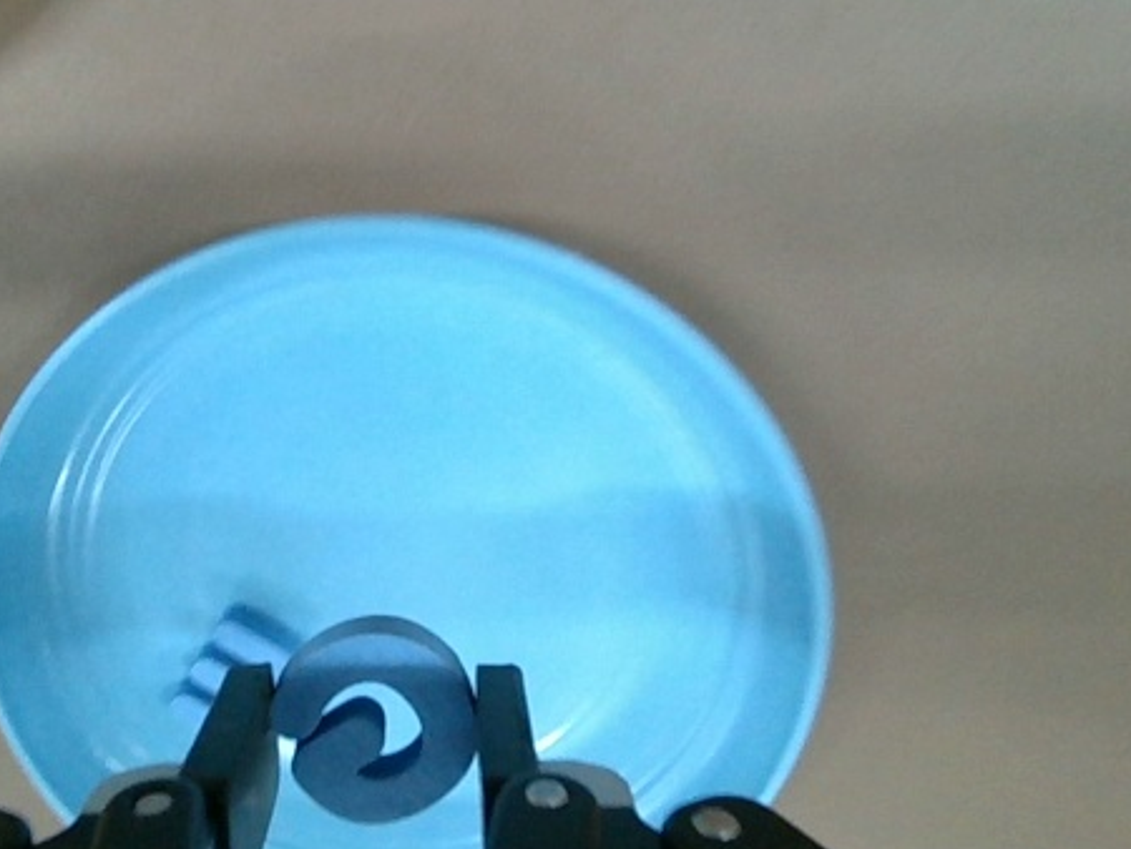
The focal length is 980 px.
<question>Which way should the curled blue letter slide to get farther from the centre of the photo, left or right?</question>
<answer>left</answer>
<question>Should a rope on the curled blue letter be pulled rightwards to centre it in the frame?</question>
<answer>yes</answer>
